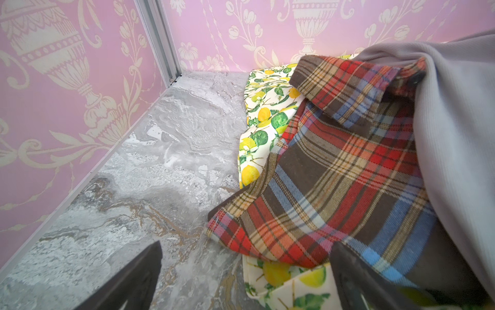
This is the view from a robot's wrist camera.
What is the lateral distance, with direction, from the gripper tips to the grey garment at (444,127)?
13.0 centimetres right
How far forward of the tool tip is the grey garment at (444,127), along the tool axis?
About 4.4 centimetres
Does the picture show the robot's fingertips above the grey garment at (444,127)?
No
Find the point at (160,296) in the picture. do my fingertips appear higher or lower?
Higher
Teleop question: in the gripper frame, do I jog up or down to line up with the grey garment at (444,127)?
Up
